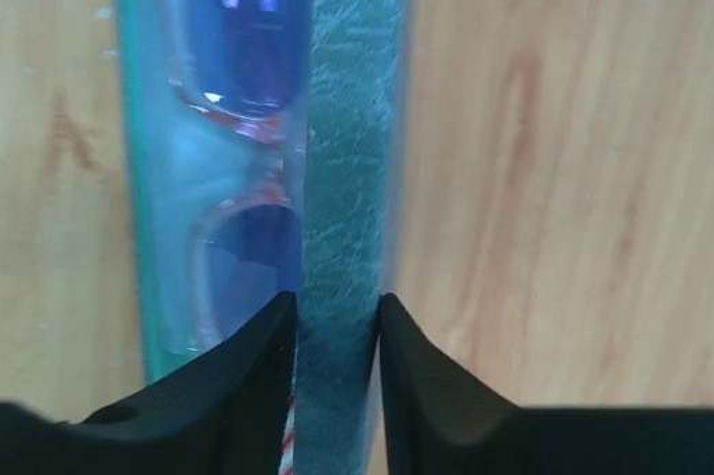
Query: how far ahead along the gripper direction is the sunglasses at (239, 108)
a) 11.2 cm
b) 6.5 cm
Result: b)
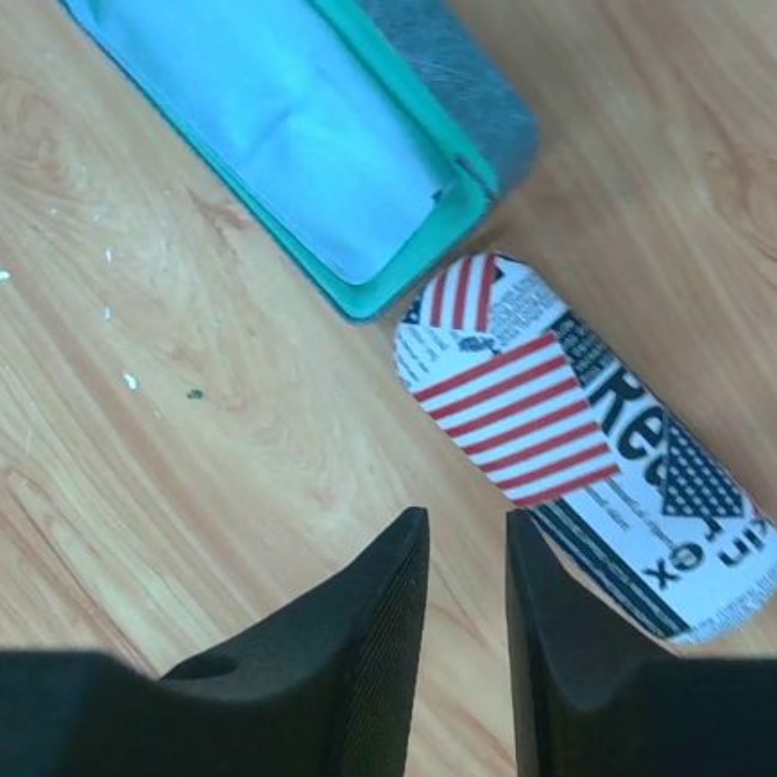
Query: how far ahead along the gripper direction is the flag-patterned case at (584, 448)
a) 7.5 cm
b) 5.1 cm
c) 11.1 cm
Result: a)
